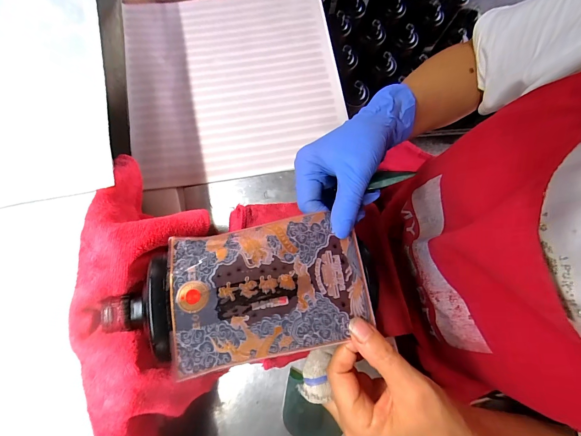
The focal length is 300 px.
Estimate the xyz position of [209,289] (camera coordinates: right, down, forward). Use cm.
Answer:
(-5.4, 4.7, 19.7)

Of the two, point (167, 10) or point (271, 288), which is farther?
point (167, 10)

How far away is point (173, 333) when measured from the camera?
0.187 metres

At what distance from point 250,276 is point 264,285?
1.1 cm

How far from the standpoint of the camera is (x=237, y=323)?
0.199 meters

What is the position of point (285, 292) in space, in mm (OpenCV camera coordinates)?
(-4, 53, 212)

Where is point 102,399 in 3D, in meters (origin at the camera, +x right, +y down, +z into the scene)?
(-0.118, 0.114, 0.188)

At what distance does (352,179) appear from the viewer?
22.7 cm

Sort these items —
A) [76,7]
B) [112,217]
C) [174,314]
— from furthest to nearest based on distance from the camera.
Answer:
[76,7]
[112,217]
[174,314]

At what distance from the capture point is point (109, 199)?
23.8 centimetres

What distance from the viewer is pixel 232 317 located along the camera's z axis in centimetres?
19.9

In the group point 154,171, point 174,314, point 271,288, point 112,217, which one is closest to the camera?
point 174,314

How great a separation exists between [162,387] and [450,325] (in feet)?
0.837

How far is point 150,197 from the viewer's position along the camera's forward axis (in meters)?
0.366

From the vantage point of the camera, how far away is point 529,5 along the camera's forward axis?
0.260 meters

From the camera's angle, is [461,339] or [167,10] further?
[167,10]

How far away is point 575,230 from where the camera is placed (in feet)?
0.653

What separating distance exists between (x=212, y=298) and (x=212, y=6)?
1.461 ft

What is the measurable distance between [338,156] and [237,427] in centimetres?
29.8

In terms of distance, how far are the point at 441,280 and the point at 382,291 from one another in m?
0.057

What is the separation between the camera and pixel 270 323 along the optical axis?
0.205 m

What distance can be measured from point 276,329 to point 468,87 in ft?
1.026

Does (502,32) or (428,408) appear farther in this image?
(502,32)
